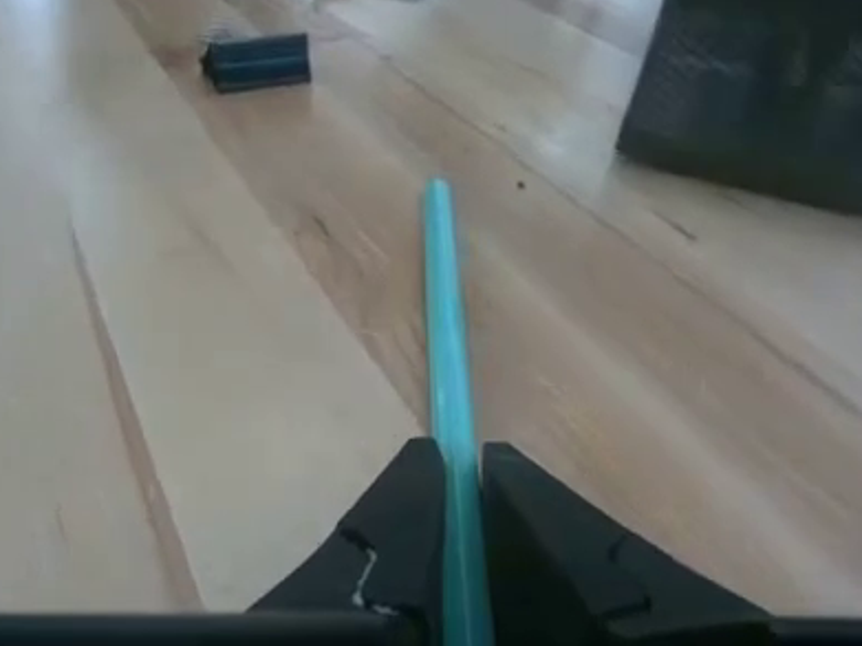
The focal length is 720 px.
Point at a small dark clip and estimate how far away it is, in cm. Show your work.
Position in the image: (256, 60)
Edge pixels: (204, 68), (307, 59)
Size in the image = √((307 − 204)² + (68 − 59)²) = 103 px
Physical size ≈ 3.3 cm
Distance from the camera = focal length × physical size / size in the image = 720 × 3.3 / 103 = 23.1 cm
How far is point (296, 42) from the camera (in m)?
0.237
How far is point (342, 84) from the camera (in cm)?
24.1
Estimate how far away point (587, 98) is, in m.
0.253
